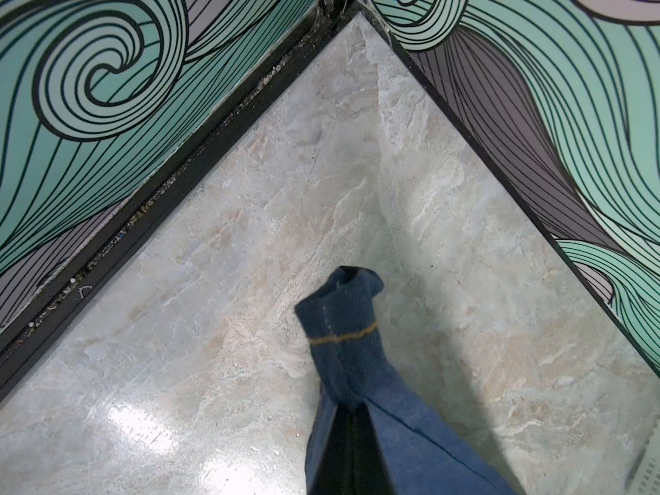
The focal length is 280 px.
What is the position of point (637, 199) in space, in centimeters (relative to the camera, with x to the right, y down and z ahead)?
(34.9, -5.1, 29.0)

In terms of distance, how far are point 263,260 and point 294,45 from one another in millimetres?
257

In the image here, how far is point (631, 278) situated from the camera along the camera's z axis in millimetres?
370

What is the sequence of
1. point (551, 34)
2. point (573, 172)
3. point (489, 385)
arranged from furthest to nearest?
point (489, 385), point (573, 172), point (551, 34)

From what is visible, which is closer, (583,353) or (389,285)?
(389,285)

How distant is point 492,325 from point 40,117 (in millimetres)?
469

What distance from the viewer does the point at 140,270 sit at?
27.1 cm

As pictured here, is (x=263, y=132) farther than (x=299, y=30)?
No

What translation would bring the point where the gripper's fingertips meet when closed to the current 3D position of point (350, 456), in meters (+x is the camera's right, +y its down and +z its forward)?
(-0.001, -0.004, -0.027)

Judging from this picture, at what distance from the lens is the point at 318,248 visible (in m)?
0.31

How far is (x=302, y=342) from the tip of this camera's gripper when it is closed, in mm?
218

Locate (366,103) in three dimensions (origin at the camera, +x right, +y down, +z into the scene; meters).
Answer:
(0.043, -0.157, 0.324)

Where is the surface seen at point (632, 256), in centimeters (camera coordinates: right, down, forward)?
(40.8, 1.1, 34.4)

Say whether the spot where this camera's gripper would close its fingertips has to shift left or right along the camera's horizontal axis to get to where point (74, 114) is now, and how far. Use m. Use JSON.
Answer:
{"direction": "left", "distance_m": 0.172}

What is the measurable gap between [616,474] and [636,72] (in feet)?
1.88

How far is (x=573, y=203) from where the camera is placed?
352 mm

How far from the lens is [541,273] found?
0.39m

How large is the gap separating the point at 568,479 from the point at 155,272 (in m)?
0.63

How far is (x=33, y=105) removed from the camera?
6.68 inches

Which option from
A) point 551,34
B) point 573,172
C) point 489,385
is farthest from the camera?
point 489,385

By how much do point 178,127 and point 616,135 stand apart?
447 mm

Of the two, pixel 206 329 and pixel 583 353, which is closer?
pixel 206 329

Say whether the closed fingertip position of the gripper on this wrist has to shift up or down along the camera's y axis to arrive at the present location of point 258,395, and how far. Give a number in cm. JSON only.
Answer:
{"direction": "down", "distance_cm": 9.4}

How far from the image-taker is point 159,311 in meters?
0.27

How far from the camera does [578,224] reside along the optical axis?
0.37m

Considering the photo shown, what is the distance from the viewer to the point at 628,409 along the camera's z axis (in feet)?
1.40

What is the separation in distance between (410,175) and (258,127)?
0.594 ft
